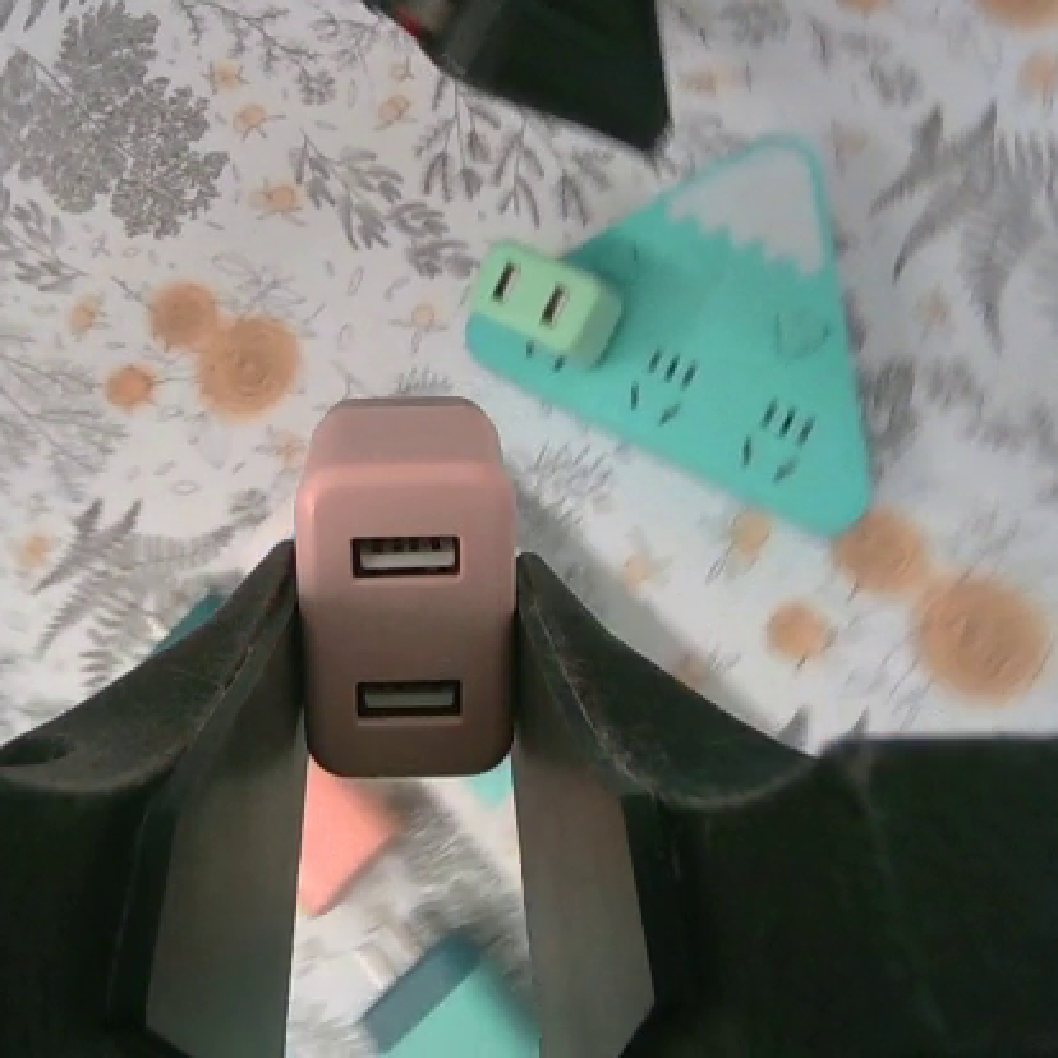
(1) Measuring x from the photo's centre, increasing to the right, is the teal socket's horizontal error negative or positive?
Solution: positive
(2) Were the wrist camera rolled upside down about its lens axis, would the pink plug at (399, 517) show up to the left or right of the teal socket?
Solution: right
